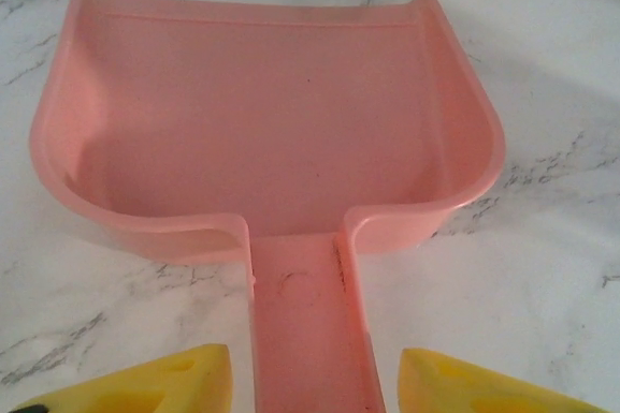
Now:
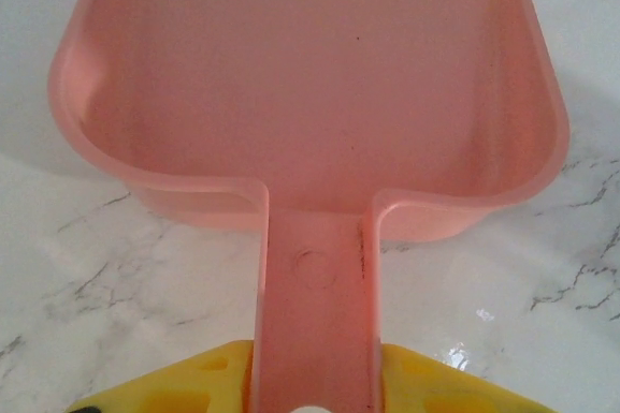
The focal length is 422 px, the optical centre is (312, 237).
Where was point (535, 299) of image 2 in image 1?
[605, 278]
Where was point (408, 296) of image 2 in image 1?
[481, 276]
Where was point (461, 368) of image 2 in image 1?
[546, 345]
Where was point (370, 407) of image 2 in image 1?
moved
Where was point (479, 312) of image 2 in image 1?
[553, 290]
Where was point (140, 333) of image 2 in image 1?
[221, 313]
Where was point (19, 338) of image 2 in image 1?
[100, 319]
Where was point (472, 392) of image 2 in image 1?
on the gripper
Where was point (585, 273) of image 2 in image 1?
out of view
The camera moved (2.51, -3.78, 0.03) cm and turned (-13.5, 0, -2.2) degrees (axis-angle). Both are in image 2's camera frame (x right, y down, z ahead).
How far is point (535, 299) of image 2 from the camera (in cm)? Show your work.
Same point in image 1: (605, 278)
Lens distortion: small
With the camera's turn undone = (605, 278) rotated by (13.5, 0, 2.2) degrees = (606, 189)
Parallax in y = 189 − 299 = -110 px
Pixels from centre = 189 − 237 = -48 px
Depth = (focal length × move down − pixels from centre × move ahead) / parallax = (422 × (-3.78) − (-48) × 0.03) / (-110) = (-1595.16 − (-1.44)) / (-110) = -1593.72 / (-110) = 14.5 cm
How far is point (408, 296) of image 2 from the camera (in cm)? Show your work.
Same point in image 1: (481, 276)
Lens distortion: small
With the camera's turn undone = (481, 276) rotated by (13.5, 0, 2.2) degrees = (482, 183)
Parallax in y = 183 − 296 = -113 px
Pixels from centre = 183 − 237 = -54 px
Depth = (focal length × move down − pixels from centre × move ahead) / parallax = (422 × (-3.78) − (-54) × 0.03) / (-113) = (-1595.16 − (-1.62)) / (-113) = -1593.54 / (-113) = 14.1 cm
